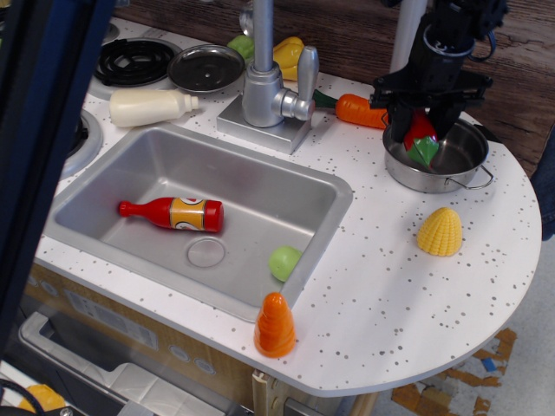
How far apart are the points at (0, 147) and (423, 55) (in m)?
0.36
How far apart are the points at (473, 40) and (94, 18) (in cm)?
34.4
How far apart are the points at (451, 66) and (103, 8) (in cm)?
33.8
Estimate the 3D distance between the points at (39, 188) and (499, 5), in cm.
34.5
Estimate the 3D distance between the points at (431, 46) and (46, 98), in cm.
33.1
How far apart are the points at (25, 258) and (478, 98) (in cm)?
40.9
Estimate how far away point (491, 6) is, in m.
0.36
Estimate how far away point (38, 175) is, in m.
0.16
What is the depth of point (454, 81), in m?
0.43
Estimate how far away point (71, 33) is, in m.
0.14
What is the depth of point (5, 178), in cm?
14.8
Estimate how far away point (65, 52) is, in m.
0.14
